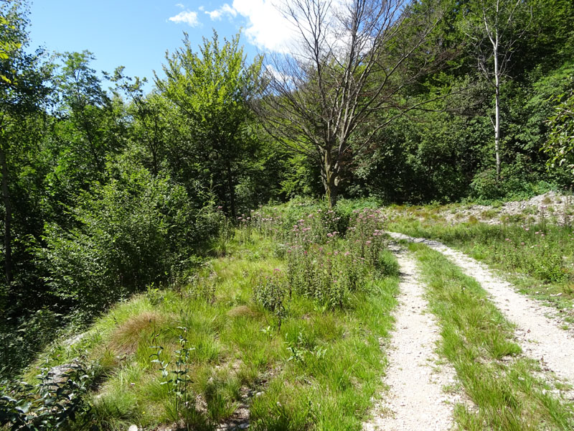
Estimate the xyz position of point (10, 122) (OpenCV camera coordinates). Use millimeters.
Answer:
(-10760, -3615, 10117)

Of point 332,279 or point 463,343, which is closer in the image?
point 463,343

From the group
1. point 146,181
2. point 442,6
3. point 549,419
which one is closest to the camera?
point 549,419

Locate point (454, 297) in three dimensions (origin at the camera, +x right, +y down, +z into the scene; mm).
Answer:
(3110, 1525, 4828)

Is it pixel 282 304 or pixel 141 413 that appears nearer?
pixel 141 413

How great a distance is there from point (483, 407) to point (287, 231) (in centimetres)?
699

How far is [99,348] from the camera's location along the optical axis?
3443 millimetres

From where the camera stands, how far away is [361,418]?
249 centimetres

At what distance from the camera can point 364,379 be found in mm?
3000

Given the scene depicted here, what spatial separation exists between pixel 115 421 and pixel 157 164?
13615mm

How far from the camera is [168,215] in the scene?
865cm

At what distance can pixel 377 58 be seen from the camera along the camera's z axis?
9.48m

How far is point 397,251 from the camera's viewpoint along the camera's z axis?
914 centimetres

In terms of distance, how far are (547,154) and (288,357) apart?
63.1 feet

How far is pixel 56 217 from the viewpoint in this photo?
10.5m

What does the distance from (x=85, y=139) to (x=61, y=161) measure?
1.73 m

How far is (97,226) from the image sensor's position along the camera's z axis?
6500 millimetres

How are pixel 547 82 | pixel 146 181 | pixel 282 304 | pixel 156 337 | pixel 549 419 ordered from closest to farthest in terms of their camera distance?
pixel 549 419 → pixel 156 337 → pixel 282 304 → pixel 146 181 → pixel 547 82

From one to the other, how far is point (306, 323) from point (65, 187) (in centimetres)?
1275

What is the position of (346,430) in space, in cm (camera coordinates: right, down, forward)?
(53, 191, 231)

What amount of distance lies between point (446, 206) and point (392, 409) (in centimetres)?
1506

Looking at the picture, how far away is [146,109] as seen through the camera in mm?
13383

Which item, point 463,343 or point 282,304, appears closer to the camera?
point 463,343
